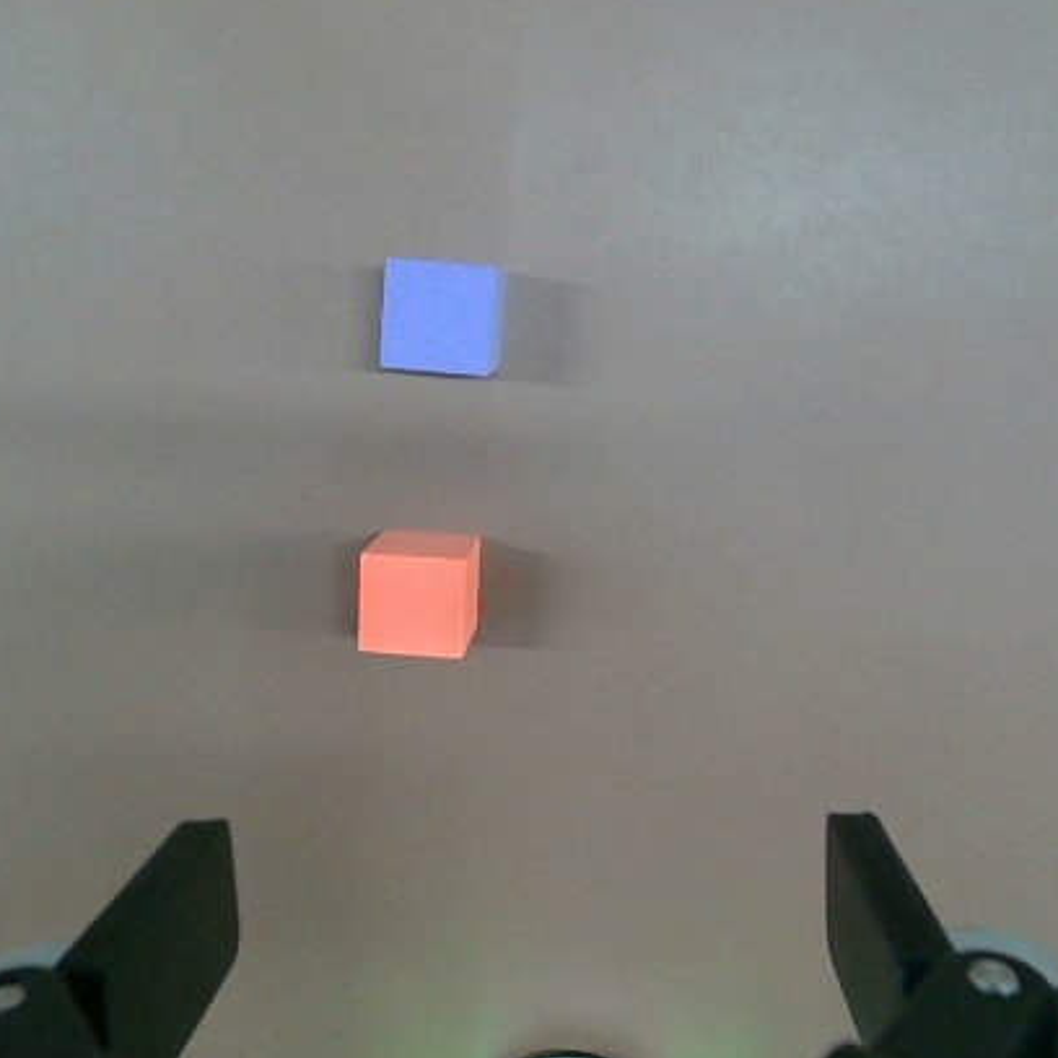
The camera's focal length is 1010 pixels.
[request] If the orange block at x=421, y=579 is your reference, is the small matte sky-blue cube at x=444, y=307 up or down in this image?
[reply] Up.
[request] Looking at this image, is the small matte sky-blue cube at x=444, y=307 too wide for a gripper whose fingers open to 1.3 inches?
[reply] Yes.
